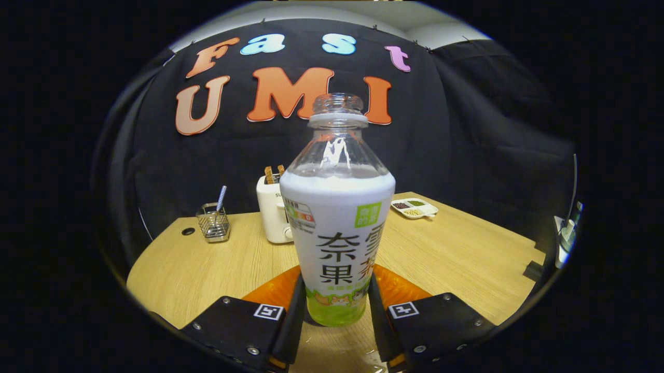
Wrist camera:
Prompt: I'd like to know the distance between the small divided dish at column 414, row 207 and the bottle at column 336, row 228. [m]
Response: about 0.555 m

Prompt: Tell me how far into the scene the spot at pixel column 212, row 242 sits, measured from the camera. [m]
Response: about 0.345 m

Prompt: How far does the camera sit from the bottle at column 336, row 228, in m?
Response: about 0.072 m

